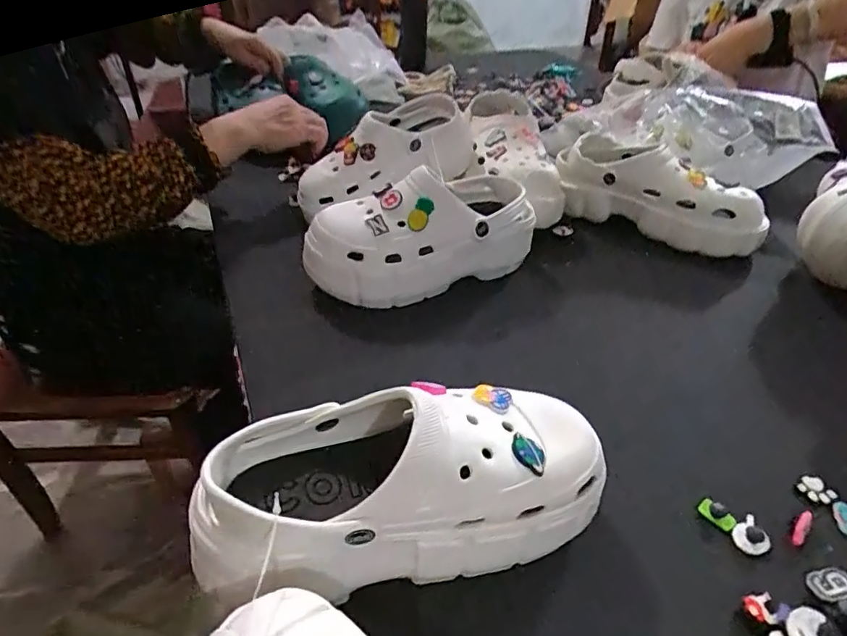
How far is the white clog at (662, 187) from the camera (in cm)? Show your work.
Endpoints: (556, 160), (769, 229)
True size ≈ 28.2 cm
Size in pixels = √((769 − 556)² + (229 − 160)²) = 224 px
Focal length ≈ 540 px
Distance = focal length × true size / size in pixels = 540 × 28.2 / 224 = 68.0 cm
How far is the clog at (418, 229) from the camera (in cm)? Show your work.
Endpoints: (304, 269), (530, 203)
True size ≈ 24.8 cm
Size in pixels = √((530 − 304)² + (269 − 203)²) = 235 px
Distance = focal length × true size / size in pixels = 540 × 24.8 / 235 = 57.0 cm
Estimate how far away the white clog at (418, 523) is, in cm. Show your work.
Endpoints: (190, 531), (602, 447)
True size ≈ 25.3 cm
Size in pixels = √((602 − 190)² + (531 − 447)²) = 420 px
Distance = focal length × true size / size in pixels = 540 × 25.3 / 420 = 32.5 cm
